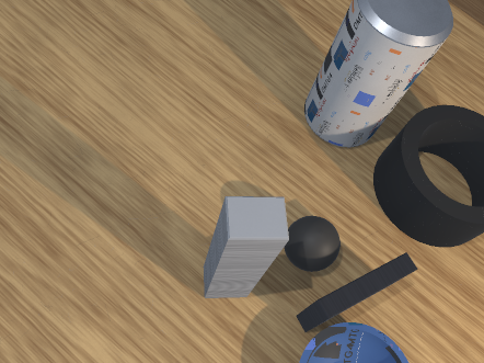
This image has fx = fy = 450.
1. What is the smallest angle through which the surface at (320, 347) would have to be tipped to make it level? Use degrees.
51
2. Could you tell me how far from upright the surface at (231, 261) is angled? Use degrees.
0
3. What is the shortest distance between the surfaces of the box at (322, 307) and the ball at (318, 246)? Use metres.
0.02
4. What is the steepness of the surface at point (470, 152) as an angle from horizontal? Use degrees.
90
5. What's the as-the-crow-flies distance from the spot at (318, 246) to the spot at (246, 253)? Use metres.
0.09
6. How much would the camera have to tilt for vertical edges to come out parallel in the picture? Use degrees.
60
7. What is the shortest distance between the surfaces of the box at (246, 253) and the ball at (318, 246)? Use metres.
0.03
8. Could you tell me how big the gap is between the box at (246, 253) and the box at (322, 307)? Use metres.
0.04
